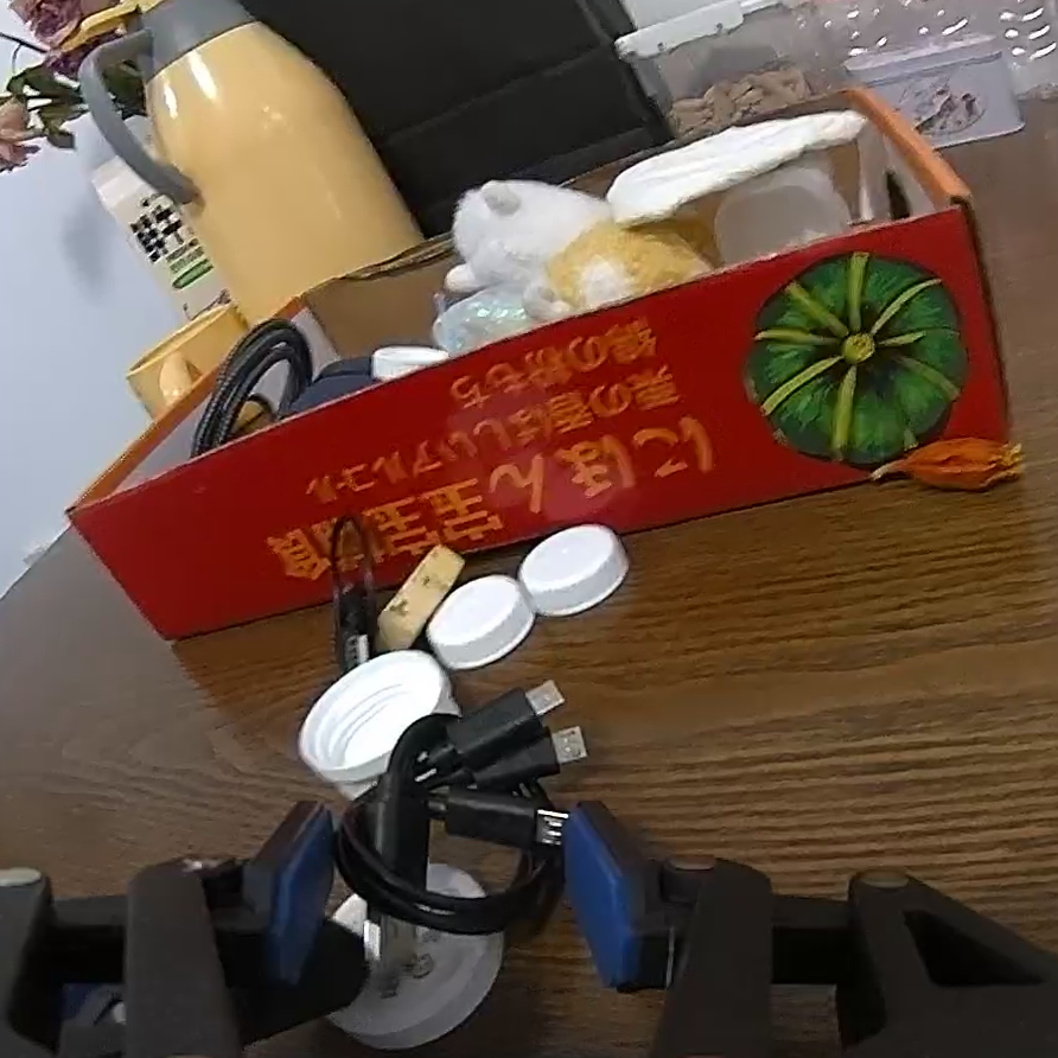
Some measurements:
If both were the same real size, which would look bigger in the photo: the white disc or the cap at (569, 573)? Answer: the white disc
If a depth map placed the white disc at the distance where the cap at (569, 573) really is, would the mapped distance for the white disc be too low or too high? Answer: too high
